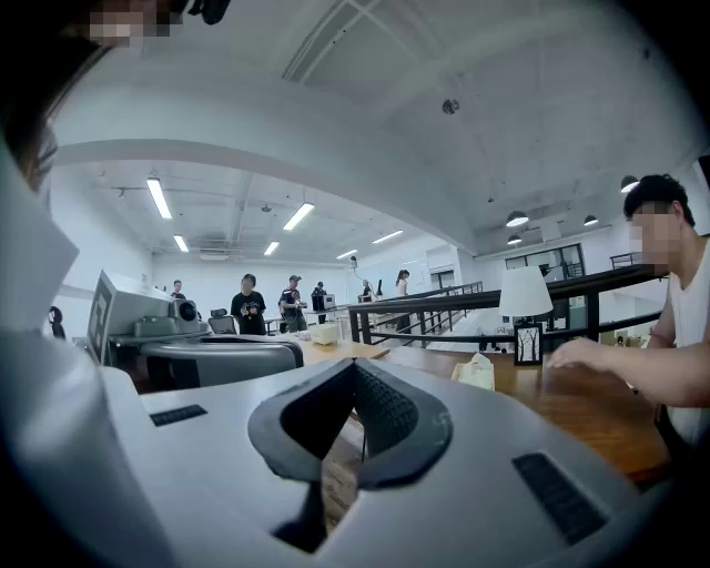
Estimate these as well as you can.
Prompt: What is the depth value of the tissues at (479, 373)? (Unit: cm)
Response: It's roughly 35.6 centimetres from the lens.

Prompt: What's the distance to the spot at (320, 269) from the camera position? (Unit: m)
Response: Looks like 6.072 metres.

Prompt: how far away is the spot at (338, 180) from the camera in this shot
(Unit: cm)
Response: That's 155.2 centimetres.

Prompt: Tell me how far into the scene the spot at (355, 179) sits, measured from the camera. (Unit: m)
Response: It's roughly 1.702 metres from the lens.

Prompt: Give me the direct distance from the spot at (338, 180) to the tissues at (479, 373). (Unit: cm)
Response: It comes to 180.4 centimetres.

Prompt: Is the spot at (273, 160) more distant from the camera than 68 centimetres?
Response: yes

